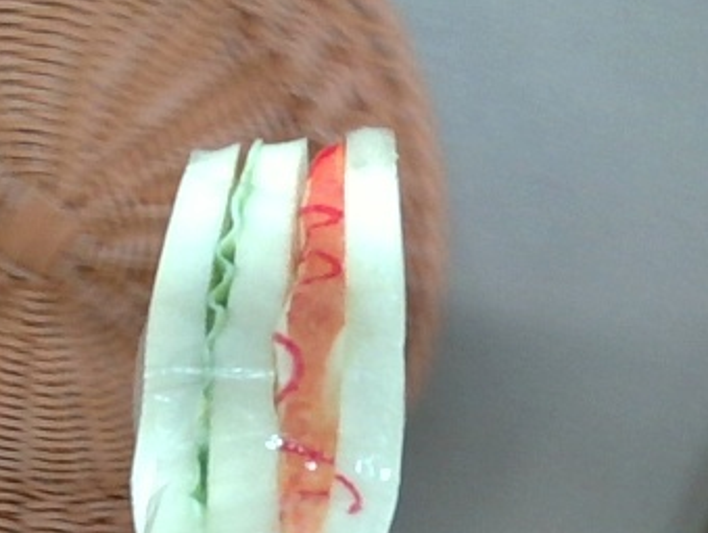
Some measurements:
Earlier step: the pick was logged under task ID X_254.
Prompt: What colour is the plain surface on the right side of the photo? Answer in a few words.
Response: Grey

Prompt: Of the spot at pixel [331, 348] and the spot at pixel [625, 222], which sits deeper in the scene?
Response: The spot at pixel [625, 222].

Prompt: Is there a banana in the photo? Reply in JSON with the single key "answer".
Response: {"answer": "no"}

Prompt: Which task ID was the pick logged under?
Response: The pick was logged under task ID X_254.

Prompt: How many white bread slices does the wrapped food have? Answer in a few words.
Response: Three slices

